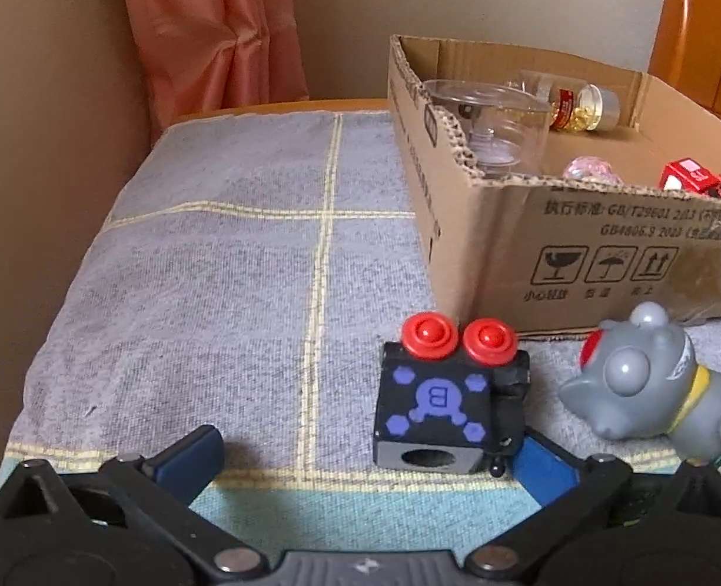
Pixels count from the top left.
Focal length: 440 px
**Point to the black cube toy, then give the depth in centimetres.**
x=445, y=403, 13.0 centimetres

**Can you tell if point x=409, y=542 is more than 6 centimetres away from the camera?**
Yes.

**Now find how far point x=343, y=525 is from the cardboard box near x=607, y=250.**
13.5 centimetres.

